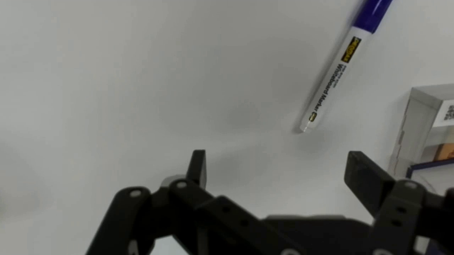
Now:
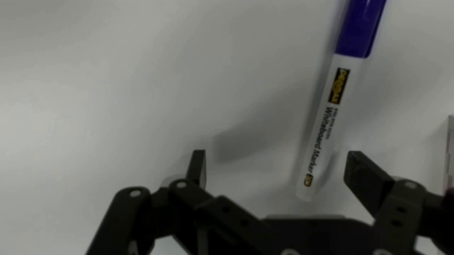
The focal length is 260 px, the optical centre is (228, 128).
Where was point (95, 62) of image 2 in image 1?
out of view
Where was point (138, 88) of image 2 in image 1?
[205, 23]
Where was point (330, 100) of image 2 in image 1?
[342, 59]
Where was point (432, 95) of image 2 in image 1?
[406, 71]
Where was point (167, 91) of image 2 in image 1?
[226, 31]
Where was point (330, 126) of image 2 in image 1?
[338, 78]
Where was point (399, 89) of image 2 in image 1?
[386, 62]
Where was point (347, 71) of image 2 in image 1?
[359, 39]
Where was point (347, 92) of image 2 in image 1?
[355, 55]
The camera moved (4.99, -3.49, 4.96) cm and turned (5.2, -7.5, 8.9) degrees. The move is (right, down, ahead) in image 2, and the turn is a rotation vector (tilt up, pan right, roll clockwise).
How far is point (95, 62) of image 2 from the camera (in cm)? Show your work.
In image 1: out of view, so can't triangulate
Depth by eye ≈ 14.4 cm
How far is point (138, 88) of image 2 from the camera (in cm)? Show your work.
In image 1: (205, 23)
Lens distortion: small
Without the rotation = (205, 23) rotated by (-5.2, 7.5, -8.9) degrees = (226, 52)
Parallax in x = 226 - 138 = 88 px
Pixels from centre = 226 - 228 = -2 px
Depth = (focal length · move right - pixels from centre · move ahead) / parallax = (260 · 4.99 - (-2) · 4.96) / 88 = (1297.4 - (-9.92)) / 88 = 1307.32 / 88 = 14.9 cm
